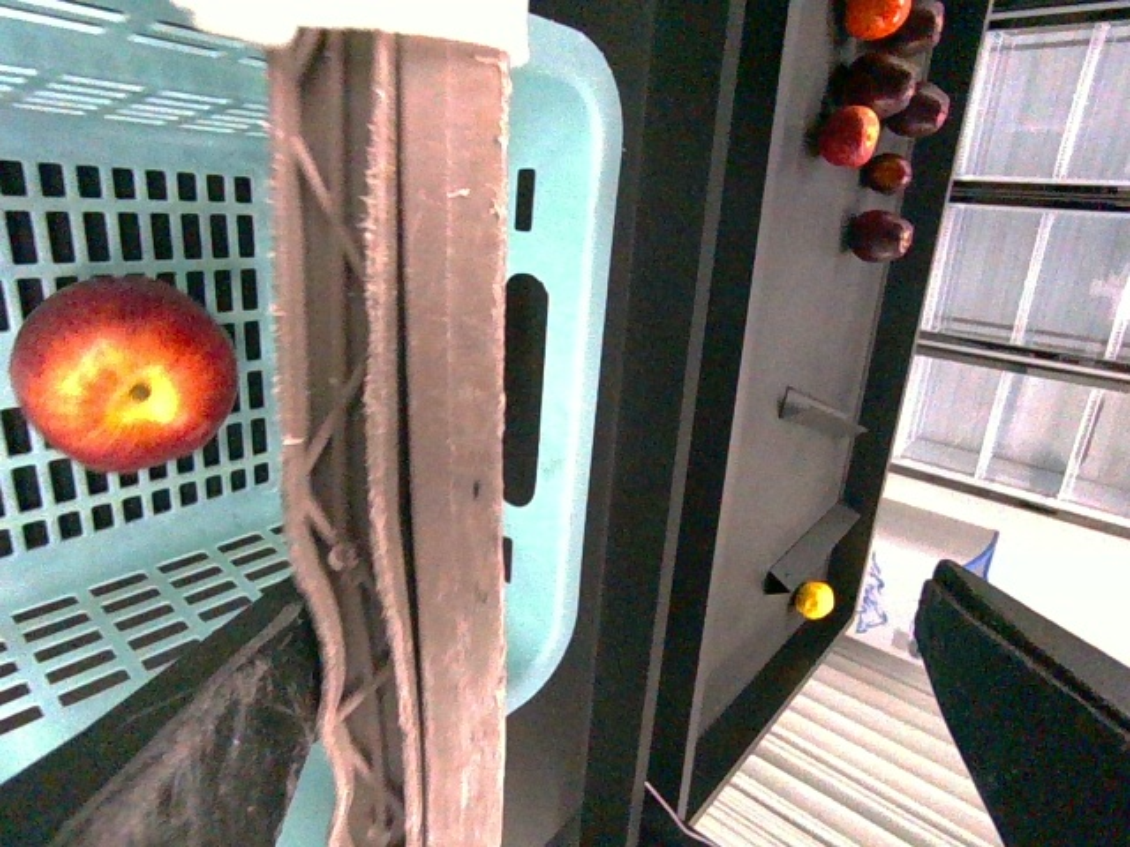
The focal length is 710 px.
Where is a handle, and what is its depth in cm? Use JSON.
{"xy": [435, 442], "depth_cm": 8.4}
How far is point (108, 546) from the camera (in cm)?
33.1
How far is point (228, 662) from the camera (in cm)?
7.5
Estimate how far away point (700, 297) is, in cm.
62.2
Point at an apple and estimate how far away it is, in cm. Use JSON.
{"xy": [122, 371], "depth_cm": 25.6}
